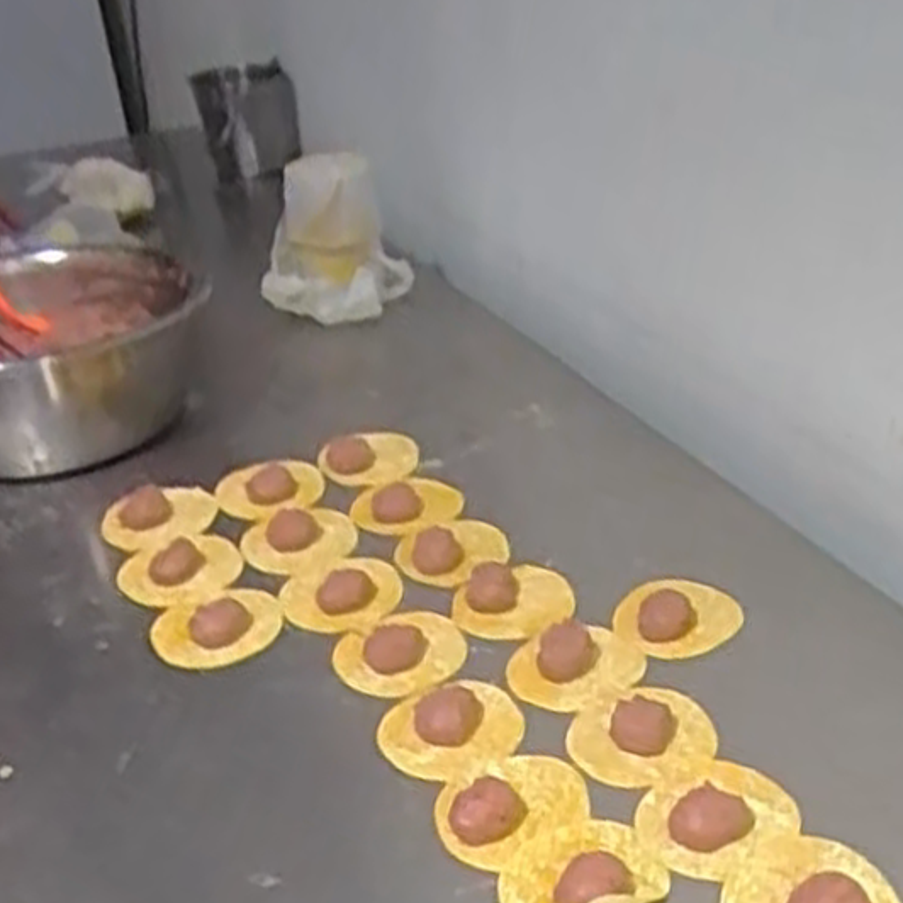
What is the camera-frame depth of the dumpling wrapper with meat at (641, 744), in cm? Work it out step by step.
Edge pixels: (565, 737), (718, 737)
Real size across the line of sight ≈ 8.8 cm
Size in the image = 718 - 565 = 153 px
Focal length ≈ 1240 px
Depth = focal length · real size / size in the image = 1240 · 8.8 / 153 = 71.3 cm
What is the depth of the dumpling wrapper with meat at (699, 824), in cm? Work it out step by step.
Edge pixels: (659, 858), (778, 784)
Real size across the line of sight ≈ 7.5 cm
Size in the image = √((778 - 659)² + (858 - 784)²) = 140 px
Depth = focal length · real size / size in the image = 1240 · 7.5 / 140 = 66.4 cm
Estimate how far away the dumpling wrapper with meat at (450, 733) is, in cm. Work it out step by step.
Edge pixels: (384, 757), (516, 703)
Real size across the line of sight ≈ 8.4 cm
Size in the image = √((516 - 384)² + (757 - 703)²) = 143 px
Depth = focal length · real size / size in the image = 1240 · 8.4 / 143 = 72.8 cm
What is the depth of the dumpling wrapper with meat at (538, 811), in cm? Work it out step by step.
Edge pixels: (443, 845), (573, 767)
Real size across the line of sight ≈ 8.3 cm
Size in the image = √((573 - 443)² + (845 - 767)²) = 152 px
Depth = focal length · real size / size in the image = 1240 · 8.3 / 152 = 67.7 cm
